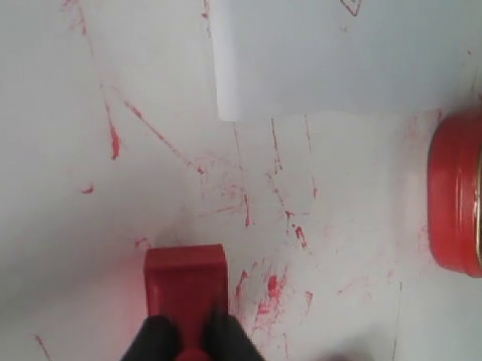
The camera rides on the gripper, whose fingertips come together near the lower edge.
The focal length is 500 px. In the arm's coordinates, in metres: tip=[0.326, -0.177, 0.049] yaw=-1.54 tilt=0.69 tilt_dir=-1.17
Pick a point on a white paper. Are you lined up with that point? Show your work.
White paper: pixel (288, 55)
Going straight down, the gripper lands at: (130, 322)
Error right in the picture ~ 0.060 m
Error up in the picture ~ 0.079 m
Picture right, in the arm's axes = (cos(yaw), sin(yaw)) = (cos(-1.54), sin(-1.54)) = (0.031, -1.000)
Picture up, in the arm's axes = (-sin(yaw), cos(yaw)) = (1.000, 0.031)
Move = error right * picture right + error up * picture up = 0.060 * (0.031, -1.000) + 0.079 * (1.000, 0.031) = (0.081, -0.058) m
Goal = tip + move = (0.326, -0.177) + (0.081, -0.058) = (0.407, -0.235) m
Distance to move = sqrt(0.081**2 + (-0.058)**2) = 0.100 m
Lined up (within 0.02 m)? 0.100 >= 0.02, so no
